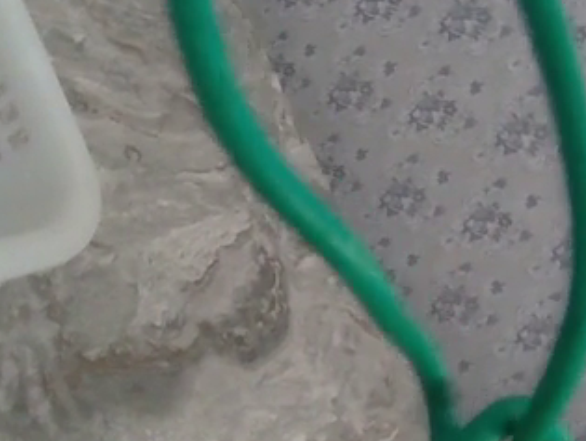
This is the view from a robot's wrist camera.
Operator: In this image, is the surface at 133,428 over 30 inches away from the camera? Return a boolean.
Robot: false
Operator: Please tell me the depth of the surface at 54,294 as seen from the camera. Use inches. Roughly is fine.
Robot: 15 inches
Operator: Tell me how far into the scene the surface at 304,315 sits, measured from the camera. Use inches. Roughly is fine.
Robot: 21 inches
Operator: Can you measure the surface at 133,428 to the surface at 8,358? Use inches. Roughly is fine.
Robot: 3 inches
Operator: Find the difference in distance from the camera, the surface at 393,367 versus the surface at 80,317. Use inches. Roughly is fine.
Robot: 9 inches
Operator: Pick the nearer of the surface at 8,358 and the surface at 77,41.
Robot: the surface at 8,358
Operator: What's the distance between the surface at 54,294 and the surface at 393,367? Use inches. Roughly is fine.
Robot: 13 inches
